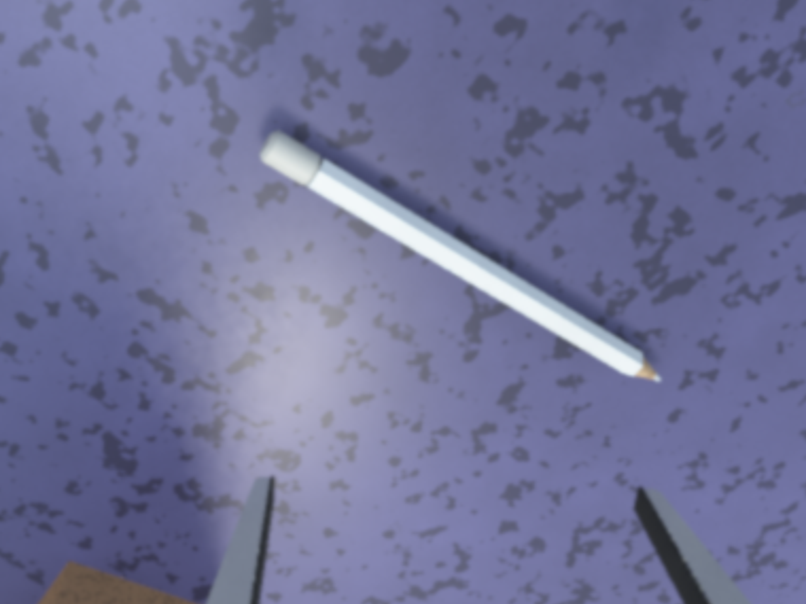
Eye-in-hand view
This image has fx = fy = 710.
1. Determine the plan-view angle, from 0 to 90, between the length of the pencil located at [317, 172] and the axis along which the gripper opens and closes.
approximately 33 degrees
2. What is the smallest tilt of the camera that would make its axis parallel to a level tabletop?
approximately 55 degrees
